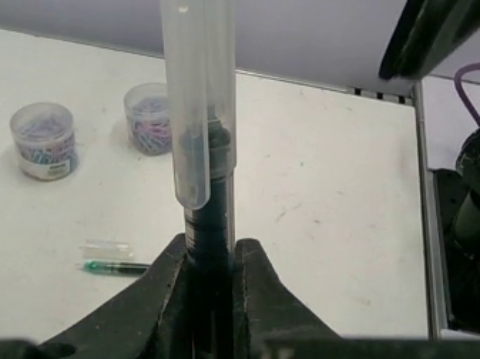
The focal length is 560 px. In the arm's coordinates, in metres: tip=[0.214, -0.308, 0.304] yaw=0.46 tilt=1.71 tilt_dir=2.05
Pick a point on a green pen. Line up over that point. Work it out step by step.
Green pen: pixel (121, 267)
Going straight down, the gripper lands: below the picture
Error right in the picture ~ -0.075 m
Error up in the picture ~ 0.211 m
Picture right, in the arm's axes = (cos(yaw), sin(yaw)) = (cos(0.46), sin(0.46)) = (0.896, 0.444)
Picture up, in the arm's axes = (-sin(yaw), cos(yaw)) = (-0.444, 0.896)
Move = error right * picture right + error up * picture up = -0.075 * (0.896, 0.444) + 0.211 * (-0.444, 0.896) = (-0.161, 0.156) m
Goal = tip + move = (0.214, -0.308) + (-0.161, 0.156) = (0.053, -0.152) m
Distance to move = sqrt((-0.161)**2 + 0.156**2) = 0.224 m
Already lined up (within 0.02 m)? 0.224 >= 0.02, so no
